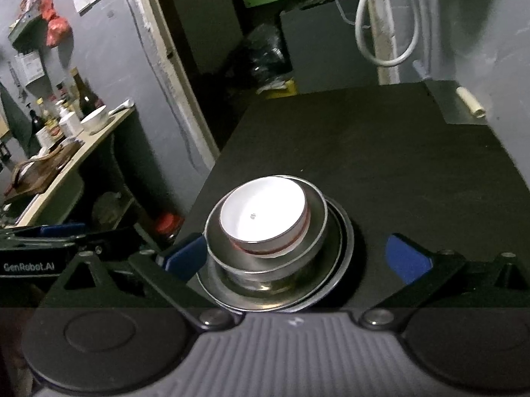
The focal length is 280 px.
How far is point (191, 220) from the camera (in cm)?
37.9
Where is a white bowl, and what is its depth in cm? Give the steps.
Pixel: (265, 215)
Opposite edges: (226, 233), (305, 197)
Size in pixels = √((305 - 226)² + (233 - 197)²) = 87 px
Actual size ≈ 8.3 cm
Depth = focal length · actual size / size in pixels = 280 · 8.3 / 87 = 26.7 cm
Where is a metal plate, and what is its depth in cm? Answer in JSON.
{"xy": [222, 291], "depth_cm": 24.6}
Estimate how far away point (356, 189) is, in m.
0.361
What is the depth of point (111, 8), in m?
0.718
